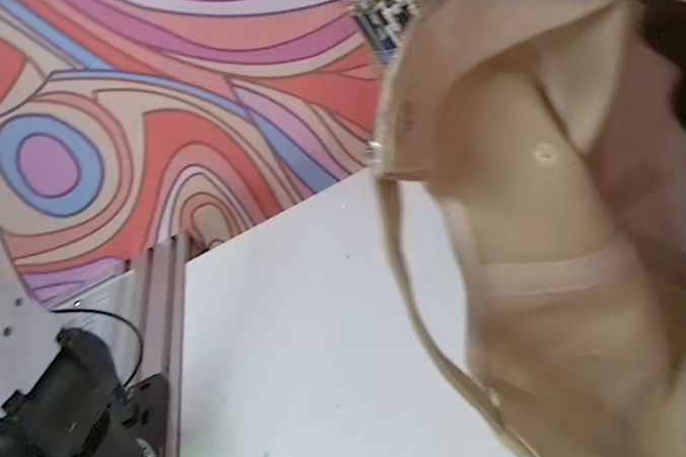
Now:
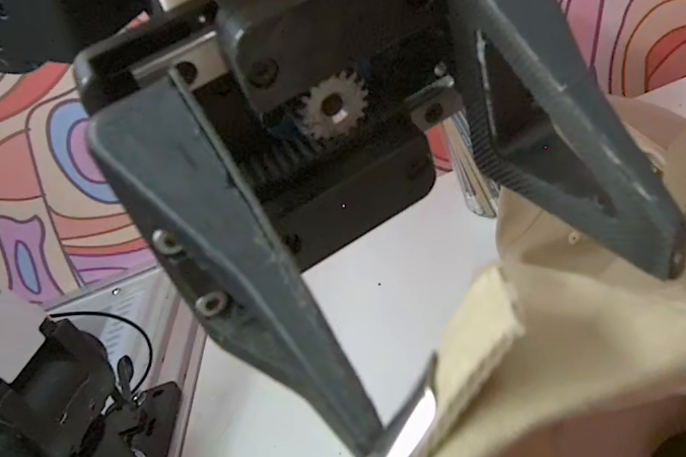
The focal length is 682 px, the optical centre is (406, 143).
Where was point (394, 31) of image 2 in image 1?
moved
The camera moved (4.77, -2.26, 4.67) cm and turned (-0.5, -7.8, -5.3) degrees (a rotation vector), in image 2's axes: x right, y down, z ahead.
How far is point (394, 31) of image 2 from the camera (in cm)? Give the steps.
In image 1: it moved, so can't triangulate
Depth by eye ≈ 17.2 cm
